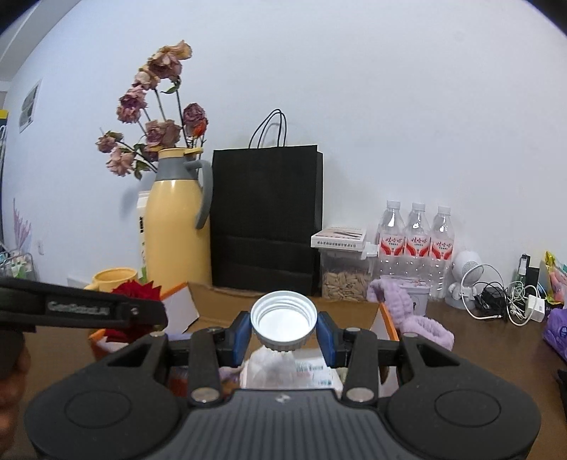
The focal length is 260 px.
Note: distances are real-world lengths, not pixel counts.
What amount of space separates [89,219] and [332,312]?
1059 millimetres

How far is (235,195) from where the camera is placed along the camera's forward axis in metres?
0.581

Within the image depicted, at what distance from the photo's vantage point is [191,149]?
1.463 feet

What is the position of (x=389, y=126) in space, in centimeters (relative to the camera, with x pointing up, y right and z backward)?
(31.1, 25.4, -54.5)

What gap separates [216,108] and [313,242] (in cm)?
49.1

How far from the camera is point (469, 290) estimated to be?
517 millimetres

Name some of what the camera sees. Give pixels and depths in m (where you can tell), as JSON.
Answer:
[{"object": "white screw cap", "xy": [284, 318], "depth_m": 0.144}, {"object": "purple headband", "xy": [397, 305], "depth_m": 0.409}, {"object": "seed jar", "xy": [346, 276], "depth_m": 0.519}, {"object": "plastic packet", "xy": [284, 372], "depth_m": 0.253}, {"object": "rose", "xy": [136, 290]}]

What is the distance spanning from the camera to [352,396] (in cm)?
5.6

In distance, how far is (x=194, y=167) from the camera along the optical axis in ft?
1.487

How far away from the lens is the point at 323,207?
0.634 metres

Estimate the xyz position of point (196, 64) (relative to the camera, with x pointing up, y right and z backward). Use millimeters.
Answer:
(599, -272, -631)

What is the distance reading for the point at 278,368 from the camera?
0.844 feet

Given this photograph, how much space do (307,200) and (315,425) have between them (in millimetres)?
498

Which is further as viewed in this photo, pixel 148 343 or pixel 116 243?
pixel 116 243

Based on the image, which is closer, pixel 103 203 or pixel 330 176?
pixel 330 176

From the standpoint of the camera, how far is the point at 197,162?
44.2 centimetres

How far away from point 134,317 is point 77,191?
1.172m

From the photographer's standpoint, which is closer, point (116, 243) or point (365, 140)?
point (365, 140)
